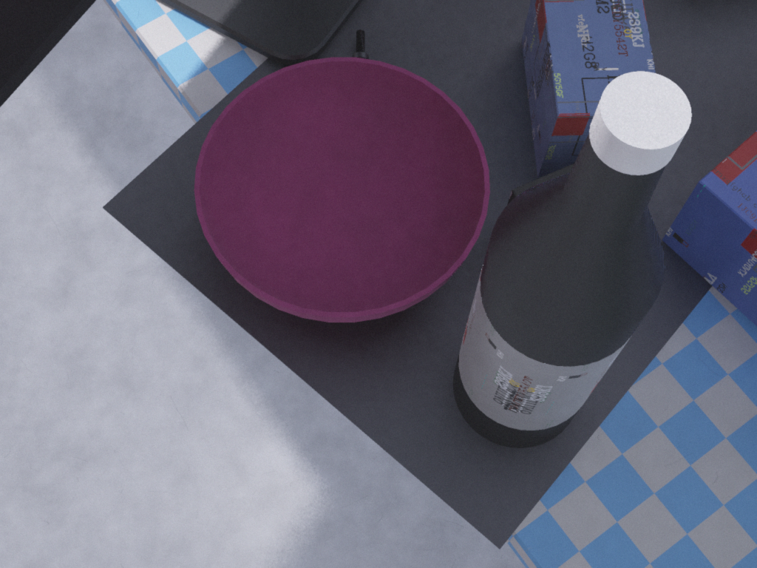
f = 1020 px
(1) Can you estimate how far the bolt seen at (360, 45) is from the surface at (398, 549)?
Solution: 29.6 inches.
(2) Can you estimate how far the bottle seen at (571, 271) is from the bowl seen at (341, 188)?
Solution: 11.0 inches.
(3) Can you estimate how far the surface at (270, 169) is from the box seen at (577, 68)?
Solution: 7.9 inches.
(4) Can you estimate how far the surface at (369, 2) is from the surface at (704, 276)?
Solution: 11.7 inches.
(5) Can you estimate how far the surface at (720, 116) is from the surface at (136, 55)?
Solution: 42.1 inches.
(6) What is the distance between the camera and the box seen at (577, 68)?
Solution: 24.1 inches.
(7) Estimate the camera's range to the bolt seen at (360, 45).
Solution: 27.4 inches.
